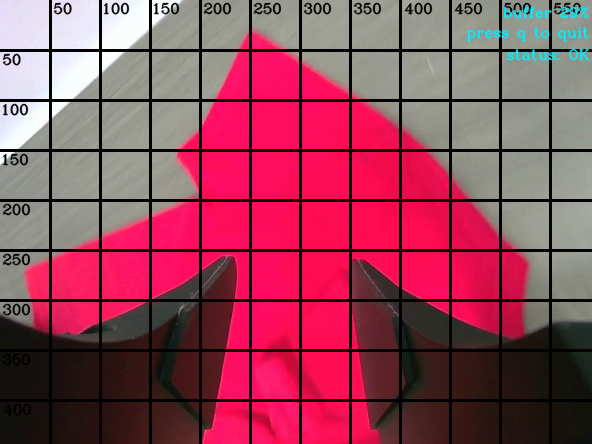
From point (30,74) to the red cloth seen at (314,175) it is 15.2 inches.
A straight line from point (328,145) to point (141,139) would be 9.6 inches long.
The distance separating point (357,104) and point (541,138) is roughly 5.4 inches.
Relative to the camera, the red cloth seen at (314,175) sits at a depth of 12.8 inches.
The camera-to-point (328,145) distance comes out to 12.5 inches.
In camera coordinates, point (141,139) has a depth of 17.0 inches.
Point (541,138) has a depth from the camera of 9.8 inches.
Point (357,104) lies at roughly 12.1 inches from the camera.
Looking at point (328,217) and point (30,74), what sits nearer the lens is point (328,217).
